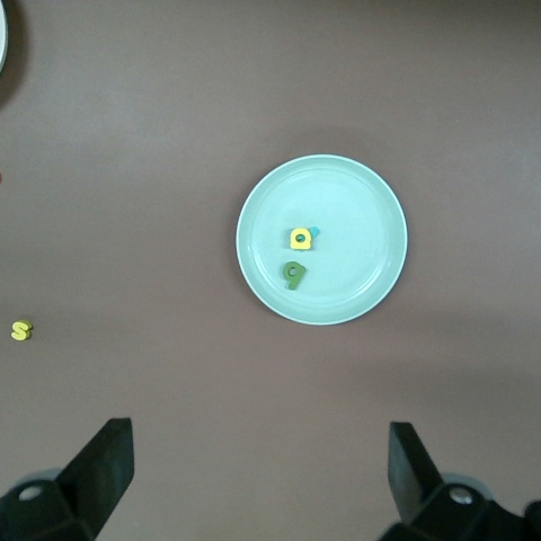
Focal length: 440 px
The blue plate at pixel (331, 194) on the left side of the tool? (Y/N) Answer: N
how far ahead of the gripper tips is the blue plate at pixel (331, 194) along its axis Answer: 14.4in in the pointing direction.
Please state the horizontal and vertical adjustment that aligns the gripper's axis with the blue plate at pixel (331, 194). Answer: Shift 2.3in right and 4.3in up.
